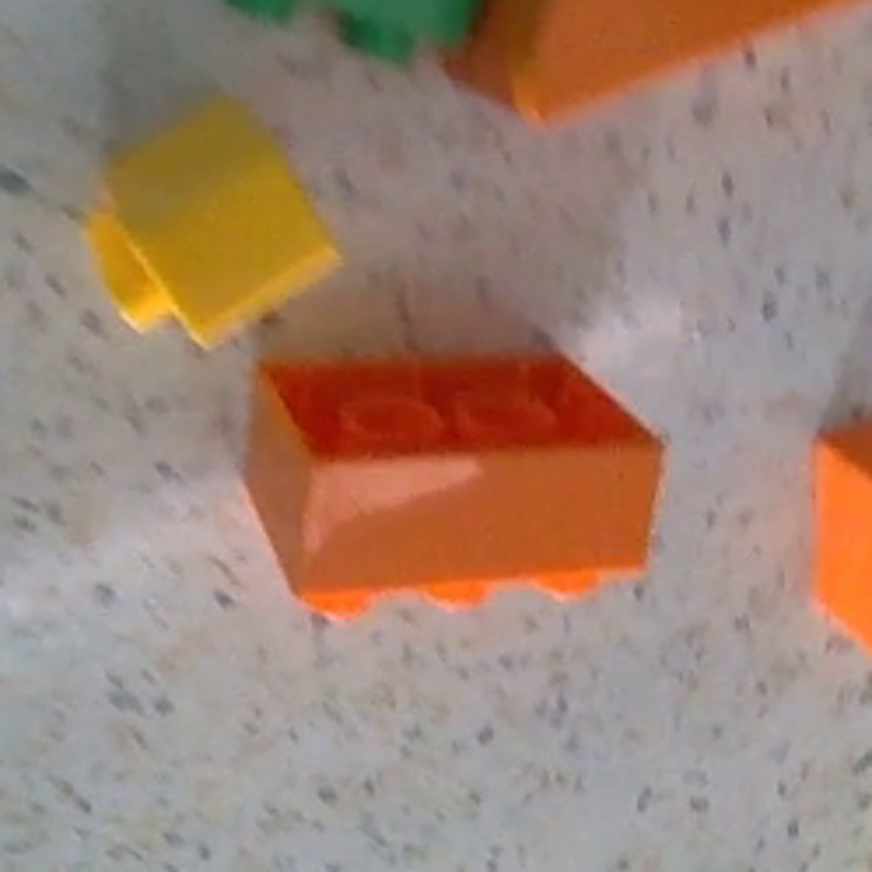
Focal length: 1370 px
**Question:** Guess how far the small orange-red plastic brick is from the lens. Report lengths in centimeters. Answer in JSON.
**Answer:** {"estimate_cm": 16.6}

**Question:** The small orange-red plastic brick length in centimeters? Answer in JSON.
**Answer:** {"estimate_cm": 5.4}

